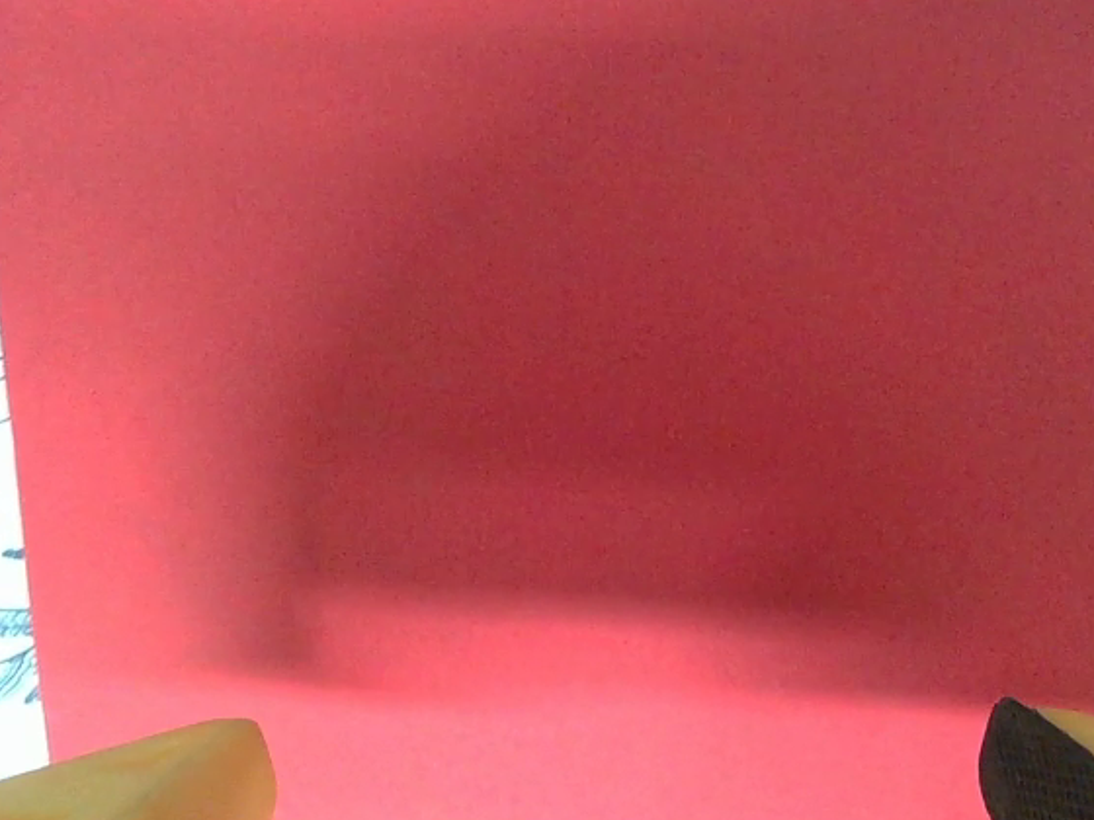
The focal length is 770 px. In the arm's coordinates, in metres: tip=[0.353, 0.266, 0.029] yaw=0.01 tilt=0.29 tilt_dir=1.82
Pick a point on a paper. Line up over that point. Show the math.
Paper: at (18, 697)
Going straight down, the gripper lands at: (640, 692)
Gap right in the picture ≈ -0.094 m
Gap up in the picture ≈ -0.002 m
Picture right, in the arm's axes = (cos(yaw), sin(yaw)) = (cos(0.01), sin(0.01)) = (1.000, 0.010)
Picture up, in the arm's axes = (-sin(yaw), cos(yaw)) = (-0.010, 1.000)
Move = gap right × picture right + gap up × picture up = -0.094 × (1.000, 0.010) + (-0.002) × (-0.010, 1.000) = (-0.094, -0.003) m
Goal = tip + move = (0.353, 0.266) + (-0.094, -0.003) = (0.259, 0.263) m
Distance to move = √((-0.094)² + (-0.003)²) = 0.094 m
Lined up before moving (within 0.02 m)? 0.094 ≥ 0.02, so no
